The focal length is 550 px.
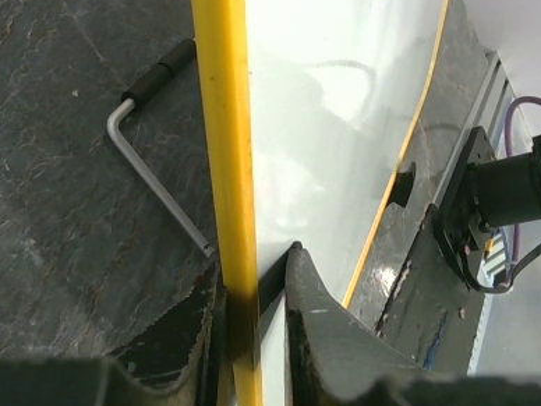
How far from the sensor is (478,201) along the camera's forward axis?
0.504 meters

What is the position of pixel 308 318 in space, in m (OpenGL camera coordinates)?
(0.007, -0.022, -0.105)

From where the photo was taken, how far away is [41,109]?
0.208m

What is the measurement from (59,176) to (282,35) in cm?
13.9

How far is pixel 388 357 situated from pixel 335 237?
117mm

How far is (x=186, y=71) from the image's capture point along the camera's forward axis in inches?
10.82

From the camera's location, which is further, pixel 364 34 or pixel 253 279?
pixel 364 34

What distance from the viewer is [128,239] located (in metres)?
0.228

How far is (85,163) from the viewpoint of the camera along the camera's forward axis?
8.63 inches

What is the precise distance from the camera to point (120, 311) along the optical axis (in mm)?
218

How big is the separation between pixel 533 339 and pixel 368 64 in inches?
20.49

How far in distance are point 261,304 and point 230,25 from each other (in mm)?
71

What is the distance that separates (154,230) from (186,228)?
18mm

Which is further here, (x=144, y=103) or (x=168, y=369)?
(x=144, y=103)

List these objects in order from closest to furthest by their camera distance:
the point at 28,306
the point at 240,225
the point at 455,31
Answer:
the point at 240,225, the point at 28,306, the point at 455,31

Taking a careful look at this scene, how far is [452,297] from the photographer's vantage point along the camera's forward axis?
0.449 meters

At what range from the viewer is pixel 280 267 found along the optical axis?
13.9cm

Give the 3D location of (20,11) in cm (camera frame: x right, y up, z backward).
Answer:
(-9.8, 7.5, -21.0)

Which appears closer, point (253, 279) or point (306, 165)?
point (253, 279)

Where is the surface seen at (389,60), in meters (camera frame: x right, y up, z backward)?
(0.048, 0.057, -0.219)

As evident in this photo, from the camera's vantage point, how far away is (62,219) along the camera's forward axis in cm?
20.6

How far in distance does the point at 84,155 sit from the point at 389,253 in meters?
0.242

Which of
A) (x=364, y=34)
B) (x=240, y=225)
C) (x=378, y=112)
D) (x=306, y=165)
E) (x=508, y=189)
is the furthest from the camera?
(x=508, y=189)
